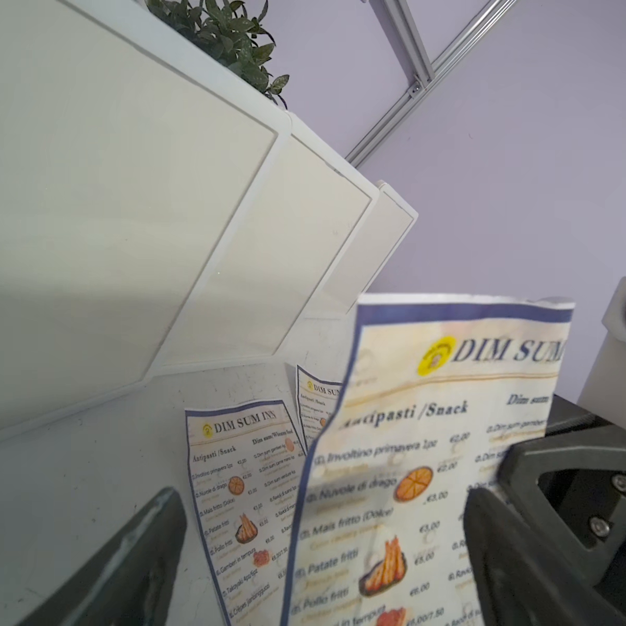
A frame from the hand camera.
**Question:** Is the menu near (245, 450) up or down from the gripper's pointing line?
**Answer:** down

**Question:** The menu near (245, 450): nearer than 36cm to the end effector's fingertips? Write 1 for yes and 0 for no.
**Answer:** 1

